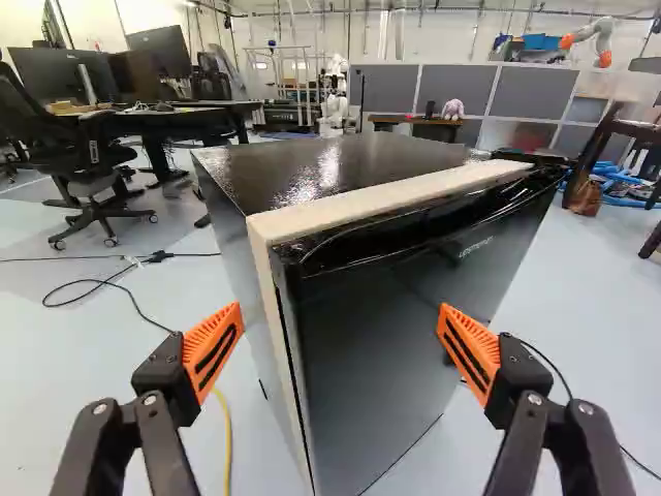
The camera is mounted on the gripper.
**Question:** I'm trying to tell which is farther from the camera, the surface at <472, 82> or the surface at <98, 275>.
**Answer:** the surface at <472, 82>

**Question:** Compared with the surface at <180, 354>, is the surface at <171, 229> closer to the camera?
**Answer:** nope

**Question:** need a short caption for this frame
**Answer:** Orange-padded gripper fingers in front of a dark box-shaped appliance in a robotics lab.

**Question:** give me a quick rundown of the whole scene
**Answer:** A big dark box-shaped appliance with a pale strip along its edges stands on a light floor, with two orange-padded gripper fingers in front of it. Behind it is a lab or workshop space with desks, monitors, an office chair and grey partitions. An orange and white robot arm is visible in the background at the upper right.

**Question:** Please identify which of the pale strip seen at <382, 202> and the surface at <248, 386> is nearest the camera.
**Answer:** the pale strip seen at <382, 202>

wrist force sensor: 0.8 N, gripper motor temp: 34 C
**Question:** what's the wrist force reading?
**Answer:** The wrist force sensor reads 0.8 N.

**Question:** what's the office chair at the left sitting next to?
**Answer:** a desk with monitors

